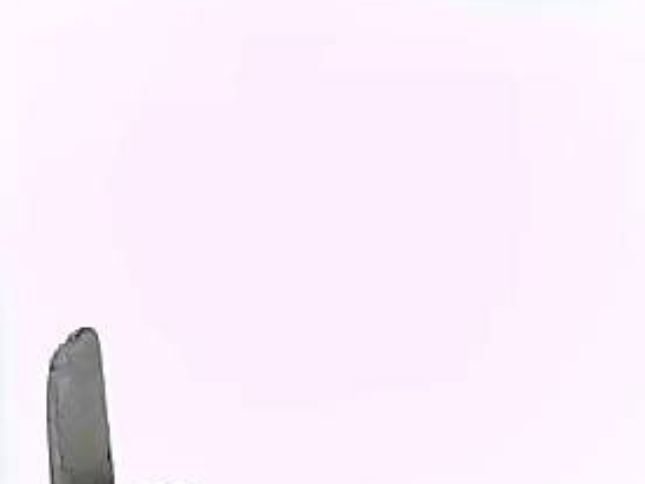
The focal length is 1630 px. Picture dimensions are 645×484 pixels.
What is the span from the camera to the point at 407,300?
0.37 meters

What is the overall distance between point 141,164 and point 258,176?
28mm

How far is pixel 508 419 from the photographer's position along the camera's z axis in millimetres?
353

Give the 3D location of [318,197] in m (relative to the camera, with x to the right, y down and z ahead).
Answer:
(-0.001, -0.010, 0.382)

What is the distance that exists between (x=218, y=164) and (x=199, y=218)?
0.050ft

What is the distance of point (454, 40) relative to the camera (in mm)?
404

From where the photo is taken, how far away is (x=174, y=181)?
15.15 inches

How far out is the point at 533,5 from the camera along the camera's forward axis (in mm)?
410

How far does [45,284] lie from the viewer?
0.37 metres

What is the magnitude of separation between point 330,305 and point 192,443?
46mm

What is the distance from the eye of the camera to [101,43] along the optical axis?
1.329 feet

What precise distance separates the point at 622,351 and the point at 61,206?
0.14 m

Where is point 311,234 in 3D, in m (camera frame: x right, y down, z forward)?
(-0.002, -0.002, 0.377)

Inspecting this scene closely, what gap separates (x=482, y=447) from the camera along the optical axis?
1.149 feet

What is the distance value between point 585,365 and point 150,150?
0.12 m

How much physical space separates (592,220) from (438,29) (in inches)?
2.59

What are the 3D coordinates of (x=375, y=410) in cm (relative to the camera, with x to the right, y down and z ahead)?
(1.2, 3.7, 35.5)

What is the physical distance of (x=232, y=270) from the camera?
0.37 meters
